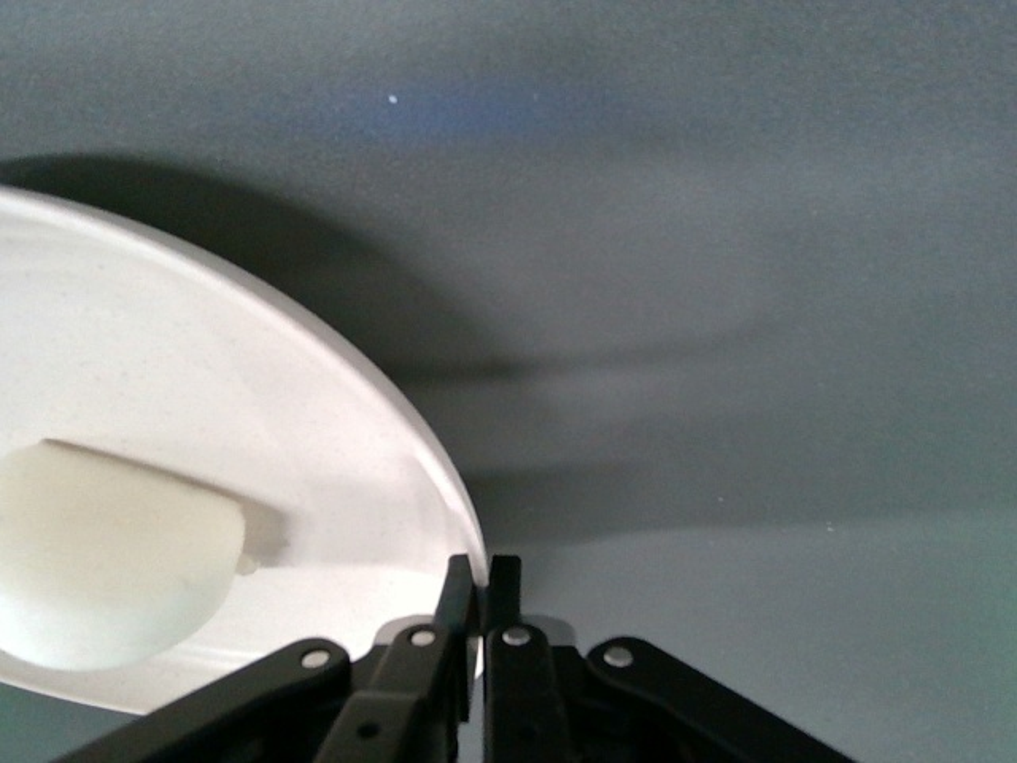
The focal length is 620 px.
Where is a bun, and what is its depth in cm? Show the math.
Pixel: (113, 557)
Endpoints: (122, 458), (122, 665)
Apparent size = 665 - 458 = 207 px
Physical size: about 5.3 cm
Depth = focal length * physical size / apparent size = 620 * 5.3 / 207 = 15.9 cm
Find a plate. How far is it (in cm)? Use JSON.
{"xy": [189, 399], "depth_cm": 14.8}
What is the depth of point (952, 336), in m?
0.135
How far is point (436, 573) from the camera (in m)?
0.177
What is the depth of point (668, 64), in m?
0.102
